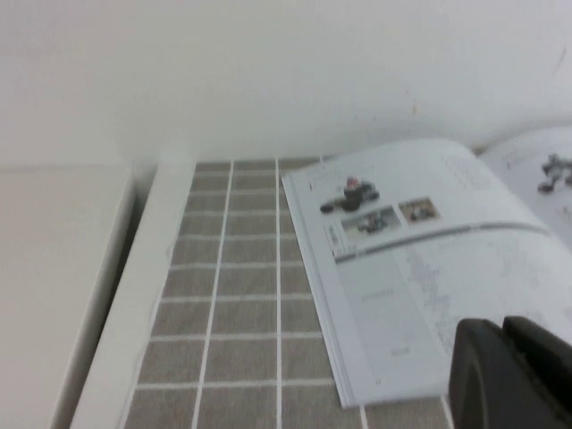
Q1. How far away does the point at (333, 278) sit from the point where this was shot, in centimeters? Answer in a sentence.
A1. In this image, the depth of the point at (333, 278) is roughly 42.2 centimeters.

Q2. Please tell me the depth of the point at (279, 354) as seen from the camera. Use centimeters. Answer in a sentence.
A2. In camera coordinates, the point at (279, 354) has a depth of 36.0 centimeters.

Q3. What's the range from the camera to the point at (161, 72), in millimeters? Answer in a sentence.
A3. The estimated depth of the point at (161, 72) from the camera is 534 millimeters.

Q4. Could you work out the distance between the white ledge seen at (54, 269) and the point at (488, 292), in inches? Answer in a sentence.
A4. From the white ledge seen at (54, 269) to the point at (488, 292) it is 13.5 inches.

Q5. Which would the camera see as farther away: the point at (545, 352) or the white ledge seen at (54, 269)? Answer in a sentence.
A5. For the point at (545, 352) versus the white ledge seen at (54, 269), the deeper object is the white ledge seen at (54, 269).

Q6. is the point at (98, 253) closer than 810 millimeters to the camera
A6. Yep.

